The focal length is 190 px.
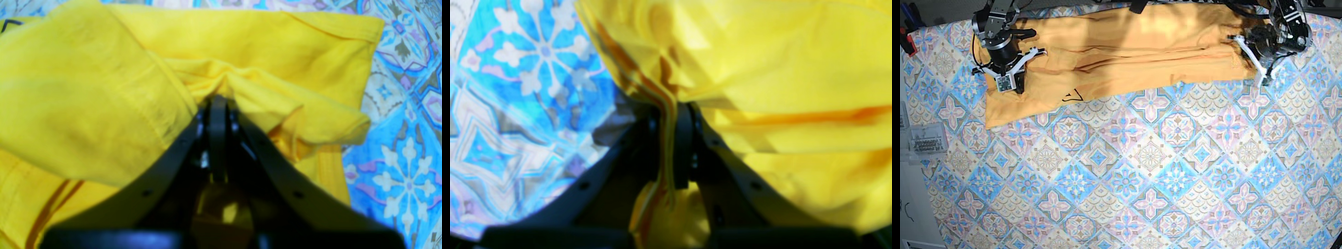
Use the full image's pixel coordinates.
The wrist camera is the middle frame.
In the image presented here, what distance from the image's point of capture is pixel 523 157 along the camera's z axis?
0.131m

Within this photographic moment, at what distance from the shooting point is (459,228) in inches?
6.38

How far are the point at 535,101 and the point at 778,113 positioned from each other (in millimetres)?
151

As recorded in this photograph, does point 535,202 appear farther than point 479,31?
Yes

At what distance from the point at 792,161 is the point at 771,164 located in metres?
0.016

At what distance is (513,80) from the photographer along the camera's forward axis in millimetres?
109

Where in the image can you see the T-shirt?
[777, 69]

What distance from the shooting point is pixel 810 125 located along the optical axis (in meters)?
0.120

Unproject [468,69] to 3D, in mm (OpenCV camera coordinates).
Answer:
(-119, -33, 105)

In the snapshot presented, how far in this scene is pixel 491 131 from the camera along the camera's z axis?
12.2 cm

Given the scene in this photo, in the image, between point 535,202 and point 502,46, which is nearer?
point 502,46

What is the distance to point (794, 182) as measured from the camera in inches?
5.29

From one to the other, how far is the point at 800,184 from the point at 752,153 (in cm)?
4.9

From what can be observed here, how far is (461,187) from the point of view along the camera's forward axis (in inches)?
5.59

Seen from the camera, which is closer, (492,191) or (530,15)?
(530,15)

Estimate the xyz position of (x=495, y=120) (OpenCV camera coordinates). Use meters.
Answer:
(-0.115, -0.003, 0.119)

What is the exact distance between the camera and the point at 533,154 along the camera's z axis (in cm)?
13.0

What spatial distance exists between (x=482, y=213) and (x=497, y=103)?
0.359 feet
